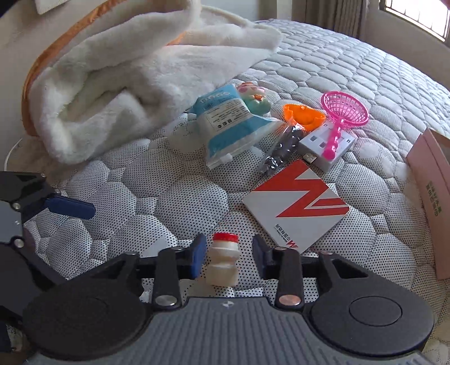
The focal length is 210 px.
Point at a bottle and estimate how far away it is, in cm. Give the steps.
Pixel: (222, 261)
Edge pixels: (209, 258), (237, 260)
Size in pixels = √((237 − 209)² + (260 − 258)²) = 28 px
Real size ≈ 2.2 cm
Distance = focal length × real size ÷ size in pixels = 210 × 2.2 ÷ 28 = 16.5 cm
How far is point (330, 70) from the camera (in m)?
0.401
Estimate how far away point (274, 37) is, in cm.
41.6
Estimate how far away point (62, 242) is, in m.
0.181
